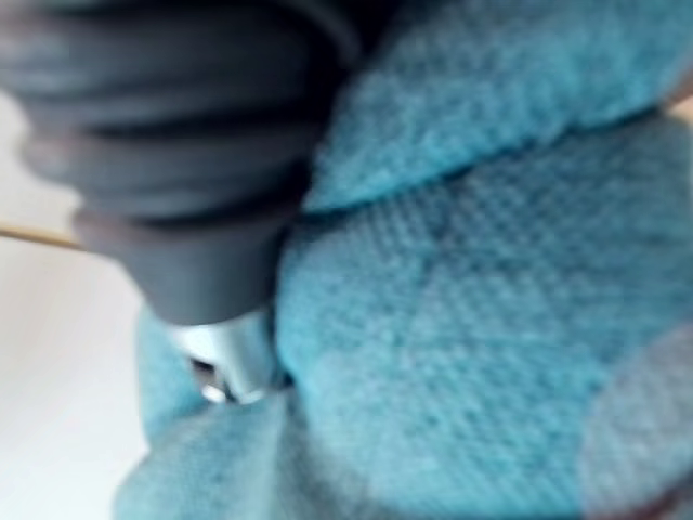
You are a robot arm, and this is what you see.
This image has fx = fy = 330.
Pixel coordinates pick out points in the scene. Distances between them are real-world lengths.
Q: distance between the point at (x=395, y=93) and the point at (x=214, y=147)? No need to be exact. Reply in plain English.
Approximately 30 mm.
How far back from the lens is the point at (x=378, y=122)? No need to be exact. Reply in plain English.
Roughly 54 mm from the viewpoint.
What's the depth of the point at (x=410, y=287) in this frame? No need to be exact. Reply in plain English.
57 mm or so.
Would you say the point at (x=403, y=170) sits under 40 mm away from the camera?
No
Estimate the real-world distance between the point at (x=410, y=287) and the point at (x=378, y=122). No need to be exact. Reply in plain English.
Approximately 28 mm.
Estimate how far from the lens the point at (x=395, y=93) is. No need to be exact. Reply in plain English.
52 mm, roughly.
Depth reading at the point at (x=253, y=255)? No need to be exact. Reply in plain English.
About 65 mm from the camera.
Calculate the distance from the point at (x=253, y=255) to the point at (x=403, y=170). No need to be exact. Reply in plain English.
33 mm or so.
